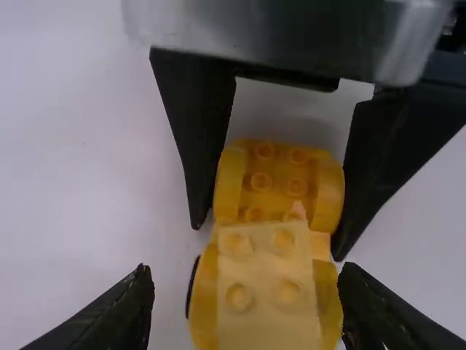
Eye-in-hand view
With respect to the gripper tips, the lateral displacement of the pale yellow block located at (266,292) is 0.8 cm to the right.
